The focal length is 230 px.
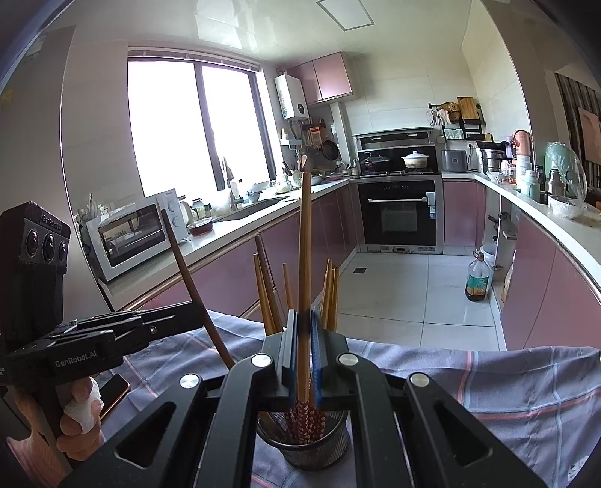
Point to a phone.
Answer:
(112, 390)

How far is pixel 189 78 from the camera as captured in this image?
1215 millimetres

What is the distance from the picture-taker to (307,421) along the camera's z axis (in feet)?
0.599

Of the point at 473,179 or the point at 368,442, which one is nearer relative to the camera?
the point at 368,442

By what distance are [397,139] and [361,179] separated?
2.329ft

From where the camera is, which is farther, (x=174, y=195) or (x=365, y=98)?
(x=365, y=98)

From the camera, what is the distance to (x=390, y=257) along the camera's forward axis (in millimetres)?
2177

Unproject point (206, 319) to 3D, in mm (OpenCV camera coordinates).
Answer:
(-64, 40, 142)

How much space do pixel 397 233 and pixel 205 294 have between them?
190.1 centimetres

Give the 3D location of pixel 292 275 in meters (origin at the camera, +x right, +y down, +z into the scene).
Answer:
(-0.055, 0.095, 1.357)

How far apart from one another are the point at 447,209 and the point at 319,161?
1.471m

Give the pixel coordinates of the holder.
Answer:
[319, 451]

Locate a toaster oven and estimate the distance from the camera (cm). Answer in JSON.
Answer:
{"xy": [131, 233], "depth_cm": 72.4}

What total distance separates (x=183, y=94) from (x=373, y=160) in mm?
1823

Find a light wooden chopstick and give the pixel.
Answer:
(305, 244)

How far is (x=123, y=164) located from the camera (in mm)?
898

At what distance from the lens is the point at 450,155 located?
1.617 m

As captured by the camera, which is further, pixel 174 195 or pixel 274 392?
pixel 174 195

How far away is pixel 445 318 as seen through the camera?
4.070 feet

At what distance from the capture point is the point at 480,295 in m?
1.244

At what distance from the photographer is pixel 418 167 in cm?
188.0
